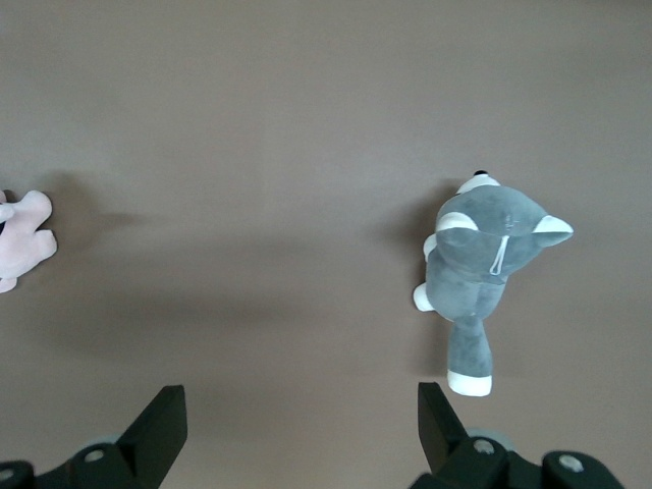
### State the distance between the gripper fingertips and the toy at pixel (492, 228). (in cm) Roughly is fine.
31 centimeters

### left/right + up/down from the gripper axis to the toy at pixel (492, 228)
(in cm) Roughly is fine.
right: 18 centimeters, then up: 5 centimeters

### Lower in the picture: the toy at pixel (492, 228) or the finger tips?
the finger tips

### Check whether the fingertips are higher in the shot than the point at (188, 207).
no

